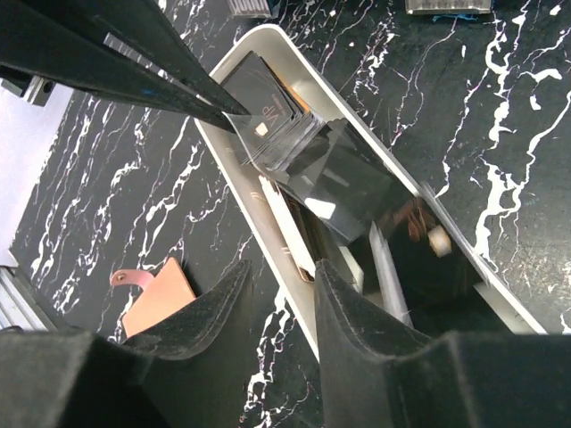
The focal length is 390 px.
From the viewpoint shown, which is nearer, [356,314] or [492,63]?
[356,314]

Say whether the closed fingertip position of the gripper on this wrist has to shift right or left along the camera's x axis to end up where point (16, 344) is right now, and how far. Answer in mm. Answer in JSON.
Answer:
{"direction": "left", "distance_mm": 22}

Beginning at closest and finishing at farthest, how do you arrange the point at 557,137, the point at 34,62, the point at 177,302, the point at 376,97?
1. the point at 34,62
2. the point at 557,137
3. the point at 376,97
4. the point at 177,302

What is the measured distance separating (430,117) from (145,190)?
34.6cm

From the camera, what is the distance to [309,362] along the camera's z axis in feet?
0.994

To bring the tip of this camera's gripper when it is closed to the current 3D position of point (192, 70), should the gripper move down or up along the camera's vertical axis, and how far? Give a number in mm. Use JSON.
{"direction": "up", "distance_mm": 78}

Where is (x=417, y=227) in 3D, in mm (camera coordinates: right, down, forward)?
(70, 7, 204)

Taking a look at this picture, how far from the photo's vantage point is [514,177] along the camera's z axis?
25.3 centimetres

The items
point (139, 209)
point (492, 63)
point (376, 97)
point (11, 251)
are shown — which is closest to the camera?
point (492, 63)

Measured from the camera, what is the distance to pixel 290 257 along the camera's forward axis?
0.269 meters

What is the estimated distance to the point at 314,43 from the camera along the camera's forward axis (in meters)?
0.382

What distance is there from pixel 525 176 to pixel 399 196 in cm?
9.5

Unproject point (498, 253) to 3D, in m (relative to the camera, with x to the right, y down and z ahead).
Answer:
(0.137, 0.026, 0.247)

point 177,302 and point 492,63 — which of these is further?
point 177,302

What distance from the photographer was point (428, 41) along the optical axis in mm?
312

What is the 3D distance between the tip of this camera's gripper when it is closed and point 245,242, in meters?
0.225

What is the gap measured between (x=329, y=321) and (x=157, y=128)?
46.9 cm

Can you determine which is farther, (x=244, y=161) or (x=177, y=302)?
(x=177, y=302)

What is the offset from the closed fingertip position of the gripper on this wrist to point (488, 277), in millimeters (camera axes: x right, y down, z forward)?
(96, 9, 30)

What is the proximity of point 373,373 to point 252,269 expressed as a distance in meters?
0.315

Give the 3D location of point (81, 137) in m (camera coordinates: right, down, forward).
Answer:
(-0.329, -0.123, 0.623)

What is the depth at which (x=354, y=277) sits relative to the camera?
0.288 metres

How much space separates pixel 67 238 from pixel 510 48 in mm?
587

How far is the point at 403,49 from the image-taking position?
1.063 feet

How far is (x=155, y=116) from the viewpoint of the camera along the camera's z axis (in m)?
0.513

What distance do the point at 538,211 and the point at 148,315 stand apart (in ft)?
1.209

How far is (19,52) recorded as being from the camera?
11.7cm
